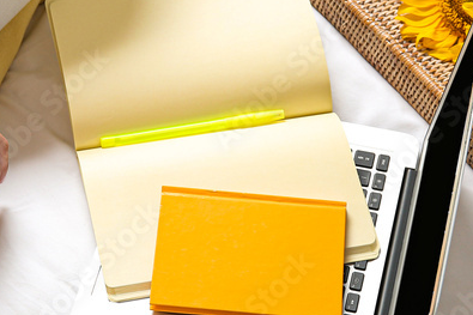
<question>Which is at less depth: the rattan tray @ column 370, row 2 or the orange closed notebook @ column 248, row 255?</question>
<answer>the orange closed notebook</answer>
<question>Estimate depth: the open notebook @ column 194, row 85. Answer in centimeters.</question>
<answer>89.3 cm</answer>
